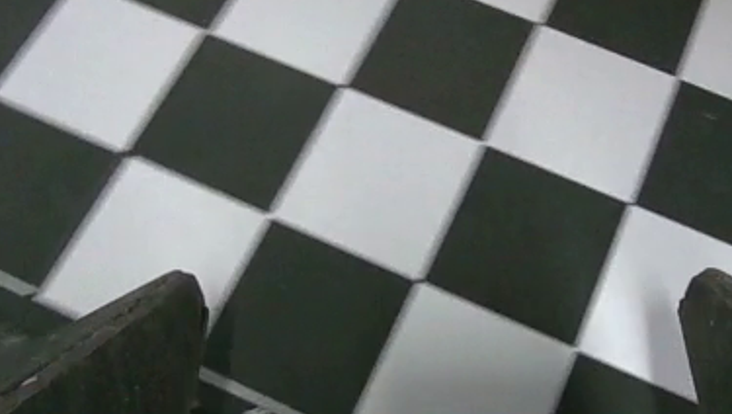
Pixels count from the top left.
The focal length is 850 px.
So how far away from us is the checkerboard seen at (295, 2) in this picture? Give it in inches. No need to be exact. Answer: 8 in
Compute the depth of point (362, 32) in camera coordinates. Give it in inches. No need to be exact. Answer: 8 in
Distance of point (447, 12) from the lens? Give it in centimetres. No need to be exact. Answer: 20 cm
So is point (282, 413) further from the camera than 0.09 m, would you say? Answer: yes
